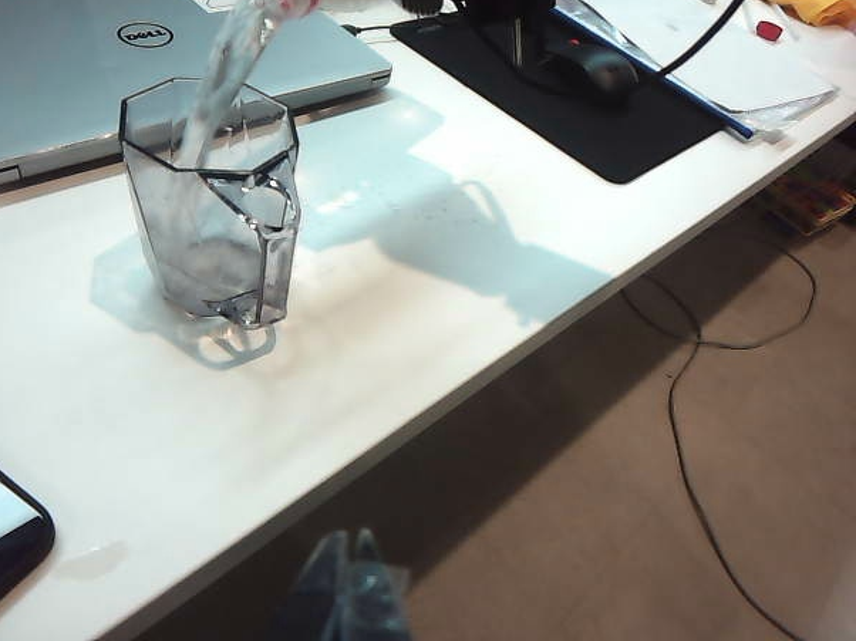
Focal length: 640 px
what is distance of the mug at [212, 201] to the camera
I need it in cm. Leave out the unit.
28.1

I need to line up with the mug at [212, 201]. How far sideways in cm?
left: 8.0

